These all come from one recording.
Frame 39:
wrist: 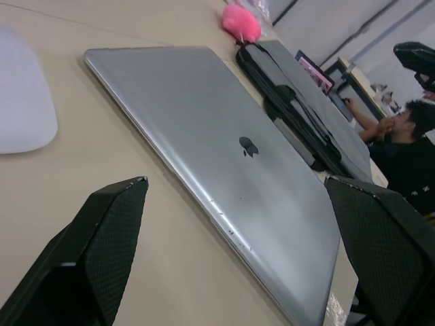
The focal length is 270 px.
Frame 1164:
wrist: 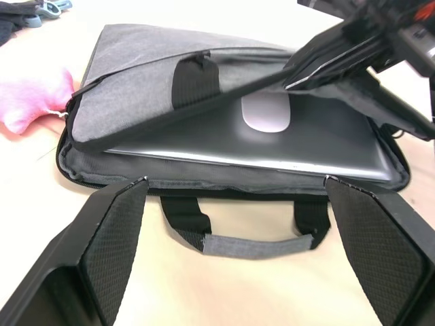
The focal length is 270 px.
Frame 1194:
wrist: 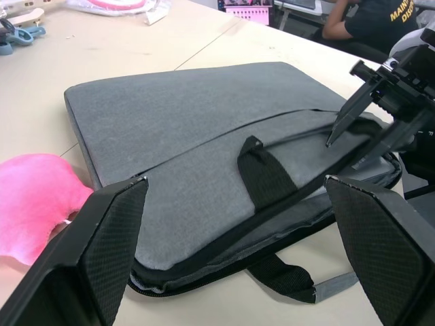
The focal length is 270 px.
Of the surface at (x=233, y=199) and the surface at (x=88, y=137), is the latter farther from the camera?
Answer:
Yes
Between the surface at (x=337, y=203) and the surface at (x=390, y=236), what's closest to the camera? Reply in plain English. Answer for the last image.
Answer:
Pretty sure it's the surface at (x=390, y=236).
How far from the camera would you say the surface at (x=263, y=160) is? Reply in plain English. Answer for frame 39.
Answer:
The surface at (x=263, y=160) sits about 30.5 centimeters away.
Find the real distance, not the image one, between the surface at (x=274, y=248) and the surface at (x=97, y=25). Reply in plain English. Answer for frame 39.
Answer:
About 27.4 centimeters, straight-line.
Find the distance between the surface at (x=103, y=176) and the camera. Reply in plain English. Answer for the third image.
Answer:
Its depth is about 21.1 centimeters.
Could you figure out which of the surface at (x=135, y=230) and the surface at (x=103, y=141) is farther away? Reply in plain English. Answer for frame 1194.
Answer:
The surface at (x=103, y=141).
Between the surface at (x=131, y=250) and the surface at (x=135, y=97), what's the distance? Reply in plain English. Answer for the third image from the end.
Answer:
Roughly 18.2 centimeters in a straight line.
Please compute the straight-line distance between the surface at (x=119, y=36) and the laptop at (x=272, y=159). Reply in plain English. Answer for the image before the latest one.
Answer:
The distance is about 22.9 centimeters.
